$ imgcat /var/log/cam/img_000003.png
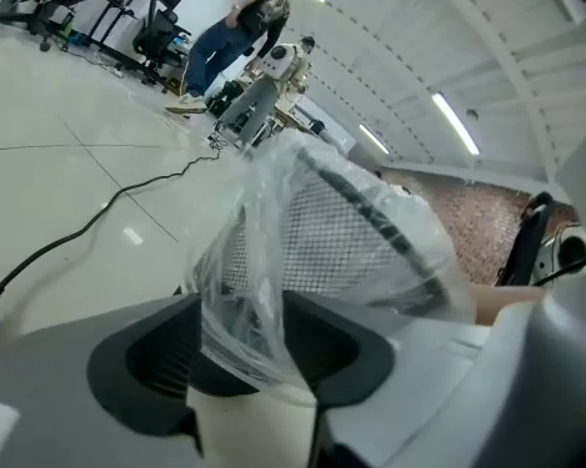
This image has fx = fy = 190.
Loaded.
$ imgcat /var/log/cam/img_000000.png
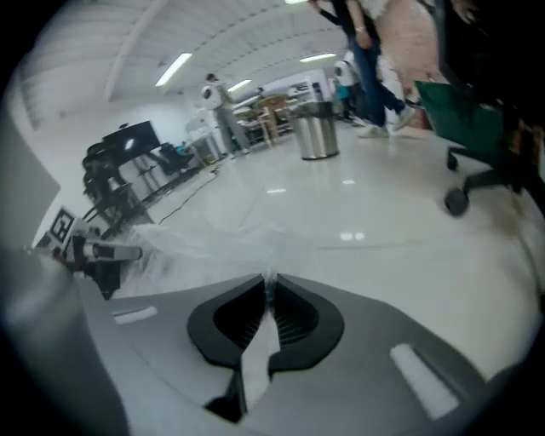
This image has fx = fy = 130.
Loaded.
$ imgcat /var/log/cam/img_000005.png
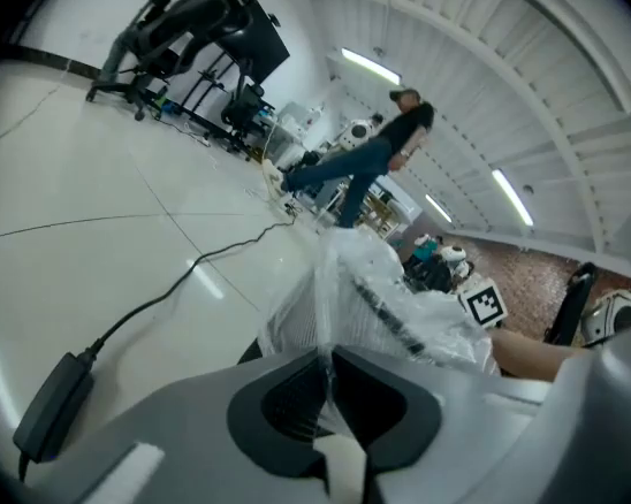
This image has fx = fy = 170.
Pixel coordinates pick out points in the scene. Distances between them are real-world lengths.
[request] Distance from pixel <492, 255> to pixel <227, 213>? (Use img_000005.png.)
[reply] 465.5 centimeters.
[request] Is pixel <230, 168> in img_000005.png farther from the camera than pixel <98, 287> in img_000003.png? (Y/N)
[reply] Y.
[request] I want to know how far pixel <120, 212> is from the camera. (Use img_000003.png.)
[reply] 25.4 centimeters.
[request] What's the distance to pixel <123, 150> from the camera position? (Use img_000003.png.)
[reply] 35.4 centimeters.
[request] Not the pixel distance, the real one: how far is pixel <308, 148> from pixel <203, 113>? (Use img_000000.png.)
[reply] 455.2 centimeters.
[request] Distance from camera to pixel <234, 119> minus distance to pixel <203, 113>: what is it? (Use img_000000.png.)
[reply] -137.2 centimeters.
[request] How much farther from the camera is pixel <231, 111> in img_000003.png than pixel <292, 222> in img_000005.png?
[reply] 60.9 centimeters.
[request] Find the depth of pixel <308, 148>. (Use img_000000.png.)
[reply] 67.3 centimeters.
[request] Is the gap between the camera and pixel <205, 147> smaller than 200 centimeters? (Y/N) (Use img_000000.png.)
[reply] N.
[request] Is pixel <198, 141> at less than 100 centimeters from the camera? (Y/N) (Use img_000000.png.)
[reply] N.
